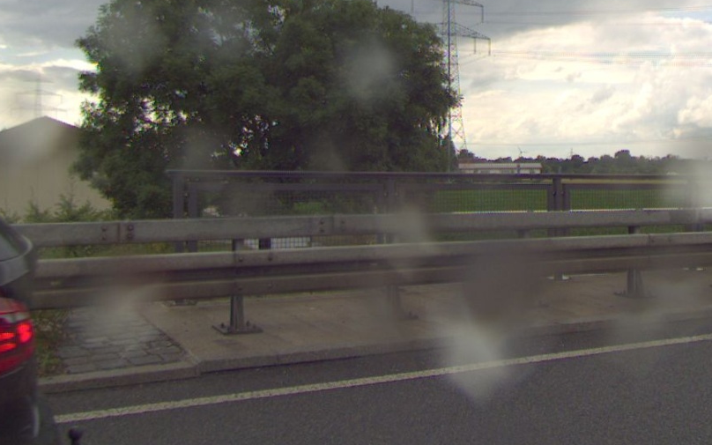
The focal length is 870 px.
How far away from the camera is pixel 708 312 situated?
7673 mm

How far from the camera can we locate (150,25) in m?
26.1

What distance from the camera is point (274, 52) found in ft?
88.2

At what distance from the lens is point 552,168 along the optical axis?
9140mm

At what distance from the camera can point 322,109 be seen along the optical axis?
24.6 meters

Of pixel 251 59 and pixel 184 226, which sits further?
pixel 251 59

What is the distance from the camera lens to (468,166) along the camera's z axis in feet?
28.4

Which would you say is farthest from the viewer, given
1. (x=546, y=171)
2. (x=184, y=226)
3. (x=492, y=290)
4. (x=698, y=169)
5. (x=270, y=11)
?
(x=270, y=11)

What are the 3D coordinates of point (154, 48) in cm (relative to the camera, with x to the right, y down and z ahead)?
(-586, -491, 2548)

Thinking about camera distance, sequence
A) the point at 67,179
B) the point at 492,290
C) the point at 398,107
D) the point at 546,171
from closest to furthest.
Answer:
1. the point at 67,179
2. the point at 492,290
3. the point at 546,171
4. the point at 398,107

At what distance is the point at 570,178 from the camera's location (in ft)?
30.2

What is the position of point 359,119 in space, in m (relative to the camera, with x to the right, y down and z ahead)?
(0.09, -2.77, 24.20)

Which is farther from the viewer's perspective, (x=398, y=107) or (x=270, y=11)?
(x=270, y=11)

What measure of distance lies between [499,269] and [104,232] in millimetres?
5239

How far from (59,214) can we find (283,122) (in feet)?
76.5

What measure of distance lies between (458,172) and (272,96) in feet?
56.2

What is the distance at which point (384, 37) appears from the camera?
83.9 ft

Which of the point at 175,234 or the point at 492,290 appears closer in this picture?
the point at 175,234

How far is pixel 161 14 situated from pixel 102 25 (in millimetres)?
3296

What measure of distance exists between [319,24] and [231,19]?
3190mm

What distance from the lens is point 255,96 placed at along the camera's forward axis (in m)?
25.3

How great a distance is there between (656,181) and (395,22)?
66.8 feet

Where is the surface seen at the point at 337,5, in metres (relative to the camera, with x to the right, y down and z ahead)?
(-0.61, -6.77, 27.83)
